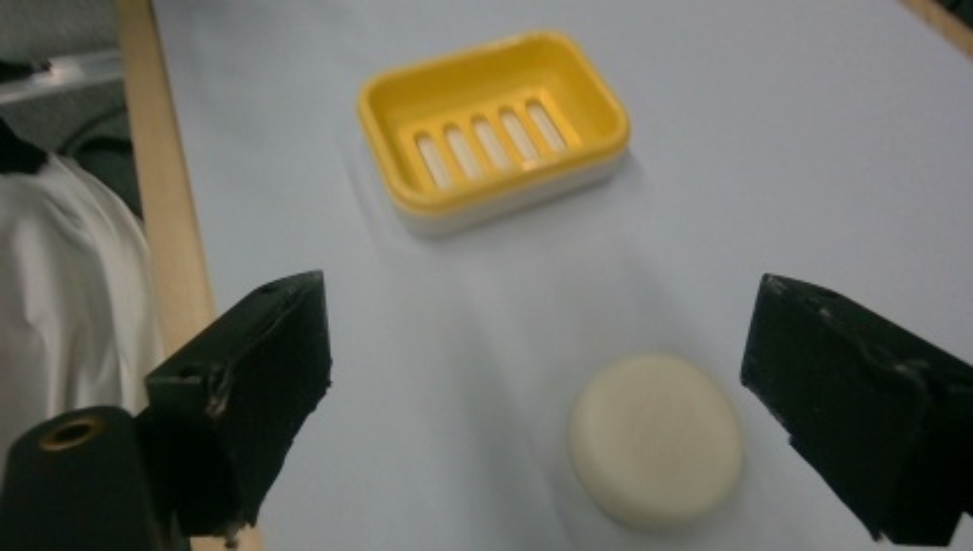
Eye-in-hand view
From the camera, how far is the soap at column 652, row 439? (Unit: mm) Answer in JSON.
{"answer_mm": 186}
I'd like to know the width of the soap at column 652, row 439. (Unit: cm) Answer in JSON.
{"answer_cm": 6.6}
